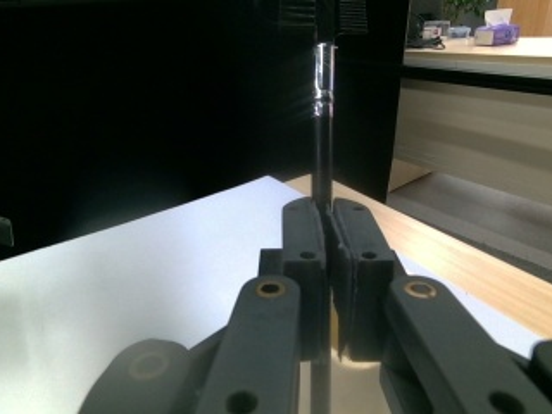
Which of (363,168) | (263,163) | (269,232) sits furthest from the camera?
(363,168)

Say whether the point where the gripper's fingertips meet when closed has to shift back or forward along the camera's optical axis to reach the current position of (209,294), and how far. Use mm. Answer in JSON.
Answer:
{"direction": "forward", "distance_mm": 290}

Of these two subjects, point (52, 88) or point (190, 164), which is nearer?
point (52, 88)

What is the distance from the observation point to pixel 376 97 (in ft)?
4.148

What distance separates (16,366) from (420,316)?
1.308 feet

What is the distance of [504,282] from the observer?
40.0 cm

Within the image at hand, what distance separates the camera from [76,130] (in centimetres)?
71.3

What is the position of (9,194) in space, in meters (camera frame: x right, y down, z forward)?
(-0.480, -0.024, 0.689)

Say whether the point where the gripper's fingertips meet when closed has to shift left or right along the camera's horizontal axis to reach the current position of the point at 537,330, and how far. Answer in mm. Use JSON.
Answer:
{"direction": "right", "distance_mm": 231}

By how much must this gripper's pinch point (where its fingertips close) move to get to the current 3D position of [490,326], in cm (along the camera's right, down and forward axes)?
(17.7, 10.0, 21.1)

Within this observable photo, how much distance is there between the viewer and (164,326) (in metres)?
0.366

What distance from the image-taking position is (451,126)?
1.460 meters

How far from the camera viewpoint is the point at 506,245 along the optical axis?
1.488 meters

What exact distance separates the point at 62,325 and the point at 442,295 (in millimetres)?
412

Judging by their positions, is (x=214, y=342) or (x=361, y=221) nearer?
(x=214, y=342)

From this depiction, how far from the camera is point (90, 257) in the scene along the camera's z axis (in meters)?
0.488

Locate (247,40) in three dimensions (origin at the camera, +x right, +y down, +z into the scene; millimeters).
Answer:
(-63, -377, 846)

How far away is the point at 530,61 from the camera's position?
1.110 meters

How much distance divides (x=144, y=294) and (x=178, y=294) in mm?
39

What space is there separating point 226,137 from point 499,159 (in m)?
1.044

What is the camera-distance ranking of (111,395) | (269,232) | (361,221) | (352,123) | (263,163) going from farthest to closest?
(352,123) > (263,163) > (269,232) > (361,221) > (111,395)

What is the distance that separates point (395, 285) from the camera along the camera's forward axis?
70 millimetres

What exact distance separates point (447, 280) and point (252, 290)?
0.383 meters

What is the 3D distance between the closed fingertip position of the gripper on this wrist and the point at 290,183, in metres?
0.560

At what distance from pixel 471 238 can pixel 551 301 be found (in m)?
1.312

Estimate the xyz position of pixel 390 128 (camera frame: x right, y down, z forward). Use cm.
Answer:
(42.5, -29.0, 136.7)

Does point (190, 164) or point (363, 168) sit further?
point (363, 168)
